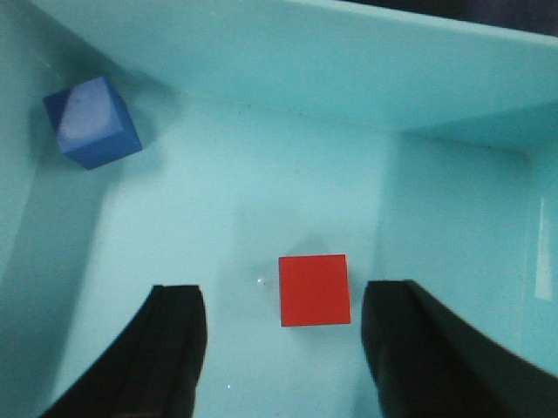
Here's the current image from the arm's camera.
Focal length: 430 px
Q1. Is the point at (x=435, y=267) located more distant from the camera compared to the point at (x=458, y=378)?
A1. yes

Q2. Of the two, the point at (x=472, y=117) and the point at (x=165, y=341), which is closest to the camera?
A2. the point at (x=165, y=341)

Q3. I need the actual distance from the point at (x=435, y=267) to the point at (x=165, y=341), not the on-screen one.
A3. 20.3 cm

